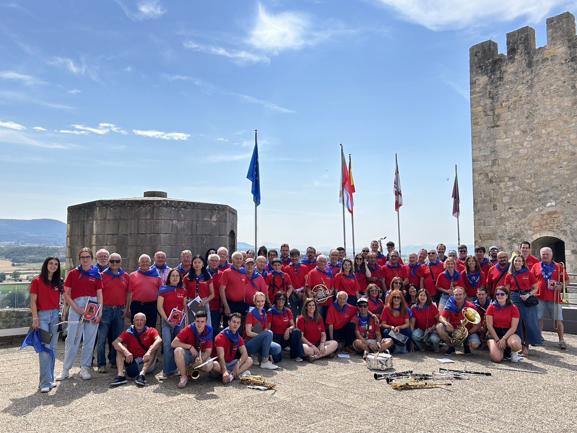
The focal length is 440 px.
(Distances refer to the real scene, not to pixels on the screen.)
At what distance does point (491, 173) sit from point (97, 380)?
14611 millimetres

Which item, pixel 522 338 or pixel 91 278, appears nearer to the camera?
pixel 91 278

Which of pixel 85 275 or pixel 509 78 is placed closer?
pixel 85 275

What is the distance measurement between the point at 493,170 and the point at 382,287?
9278 millimetres

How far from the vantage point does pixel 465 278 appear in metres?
8.60

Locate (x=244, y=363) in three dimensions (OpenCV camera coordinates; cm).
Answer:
(-63, 208, 627)

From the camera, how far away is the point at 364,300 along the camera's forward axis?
7.77 metres

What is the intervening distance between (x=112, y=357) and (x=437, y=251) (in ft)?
21.7

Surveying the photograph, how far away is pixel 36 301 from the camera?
5.89m

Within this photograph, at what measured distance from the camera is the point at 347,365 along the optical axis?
6930 mm

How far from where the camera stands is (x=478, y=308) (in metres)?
7.95

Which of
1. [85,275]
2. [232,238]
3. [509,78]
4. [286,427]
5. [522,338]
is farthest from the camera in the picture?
[509,78]

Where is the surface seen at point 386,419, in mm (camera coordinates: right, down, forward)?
(1010, 2088, 4570)

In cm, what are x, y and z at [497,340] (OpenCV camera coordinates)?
(340, 201, 721)

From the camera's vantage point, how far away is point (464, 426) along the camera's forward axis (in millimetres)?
4344

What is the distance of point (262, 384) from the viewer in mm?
5793

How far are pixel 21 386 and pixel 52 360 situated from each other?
54cm

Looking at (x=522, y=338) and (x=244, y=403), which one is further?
(x=522, y=338)

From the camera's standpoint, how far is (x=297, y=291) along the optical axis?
29.0 ft

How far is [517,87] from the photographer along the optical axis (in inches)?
609

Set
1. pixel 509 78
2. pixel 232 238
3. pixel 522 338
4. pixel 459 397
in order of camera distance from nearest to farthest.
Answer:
pixel 459 397
pixel 522 338
pixel 232 238
pixel 509 78

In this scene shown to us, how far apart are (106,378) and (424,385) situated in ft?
14.4

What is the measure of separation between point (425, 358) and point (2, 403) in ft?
19.5
